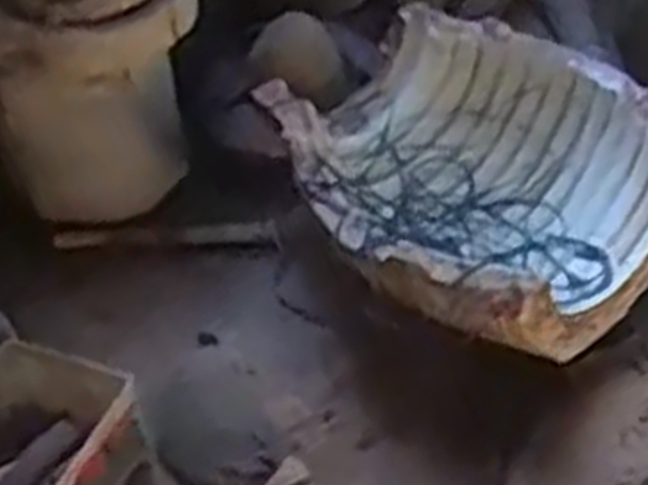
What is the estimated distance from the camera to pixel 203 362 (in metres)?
1.13

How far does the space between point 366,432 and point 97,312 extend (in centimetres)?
28.7

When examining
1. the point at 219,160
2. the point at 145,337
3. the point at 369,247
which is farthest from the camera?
the point at 219,160

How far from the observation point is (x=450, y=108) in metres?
1.22

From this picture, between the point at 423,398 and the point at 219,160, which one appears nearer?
the point at 423,398

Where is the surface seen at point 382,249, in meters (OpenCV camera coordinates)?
(0.046, 0.006, 0.986)

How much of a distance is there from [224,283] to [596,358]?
1.174 ft

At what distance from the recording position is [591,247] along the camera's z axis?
1119mm

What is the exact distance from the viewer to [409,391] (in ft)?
3.55

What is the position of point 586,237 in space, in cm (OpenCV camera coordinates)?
(23.8, -0.5, 113.4)

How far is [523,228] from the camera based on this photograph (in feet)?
3.88

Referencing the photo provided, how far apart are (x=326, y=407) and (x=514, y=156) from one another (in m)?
0.31

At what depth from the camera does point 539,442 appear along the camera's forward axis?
107.5 centimetres

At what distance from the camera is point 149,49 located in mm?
1135

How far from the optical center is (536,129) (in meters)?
1.20

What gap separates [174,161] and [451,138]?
0.883 ft

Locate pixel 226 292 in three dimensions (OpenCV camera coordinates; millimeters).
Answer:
(-92, 48, 1192)

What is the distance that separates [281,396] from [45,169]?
0.32 meters

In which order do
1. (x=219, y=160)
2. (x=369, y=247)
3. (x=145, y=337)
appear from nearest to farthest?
(x=369, y=247) → (x=145, y=337) → (x=219, y=160)

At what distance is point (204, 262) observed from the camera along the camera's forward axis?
1.22m

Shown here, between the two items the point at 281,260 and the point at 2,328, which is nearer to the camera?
the point at 2,328

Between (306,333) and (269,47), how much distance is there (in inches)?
12.11

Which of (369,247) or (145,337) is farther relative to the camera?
(145,337)
